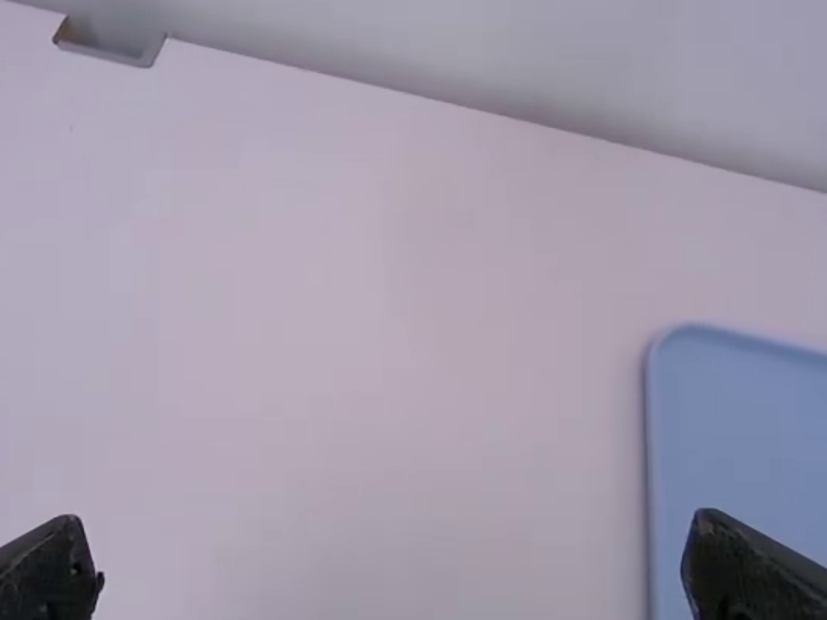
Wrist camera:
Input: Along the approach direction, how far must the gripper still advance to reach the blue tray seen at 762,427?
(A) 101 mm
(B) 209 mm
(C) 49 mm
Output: (B)
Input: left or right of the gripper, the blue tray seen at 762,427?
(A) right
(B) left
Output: (A)
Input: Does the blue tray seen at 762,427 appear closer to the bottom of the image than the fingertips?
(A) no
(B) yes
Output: (A)
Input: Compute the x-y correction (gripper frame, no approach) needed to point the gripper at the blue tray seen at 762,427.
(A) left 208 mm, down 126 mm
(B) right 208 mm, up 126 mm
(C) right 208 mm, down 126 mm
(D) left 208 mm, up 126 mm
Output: (C)
